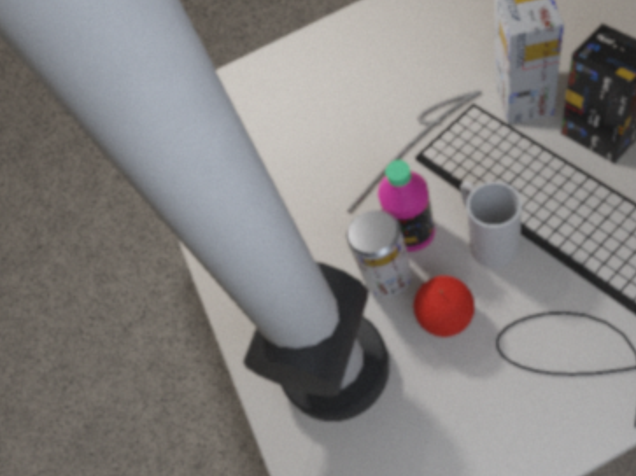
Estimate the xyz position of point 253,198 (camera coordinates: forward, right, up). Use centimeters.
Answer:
(42.4, -4.3, 2.6)

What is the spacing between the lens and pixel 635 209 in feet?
2.551

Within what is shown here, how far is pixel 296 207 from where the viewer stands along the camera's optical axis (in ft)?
3.067

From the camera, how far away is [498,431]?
27.40 inches

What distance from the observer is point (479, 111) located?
920 millimetres

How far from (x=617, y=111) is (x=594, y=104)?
3.4 centimetres

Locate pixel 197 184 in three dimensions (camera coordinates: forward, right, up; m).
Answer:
(0.383, -0.072, 0.031)

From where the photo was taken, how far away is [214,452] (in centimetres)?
141.4

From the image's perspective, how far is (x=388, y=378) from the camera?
757mm

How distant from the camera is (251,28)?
2.125 meters

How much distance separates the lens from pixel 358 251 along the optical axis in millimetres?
728

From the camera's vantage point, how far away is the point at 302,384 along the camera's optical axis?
2.161 feet

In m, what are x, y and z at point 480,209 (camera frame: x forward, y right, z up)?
(0.789, 0.212, 0.037)
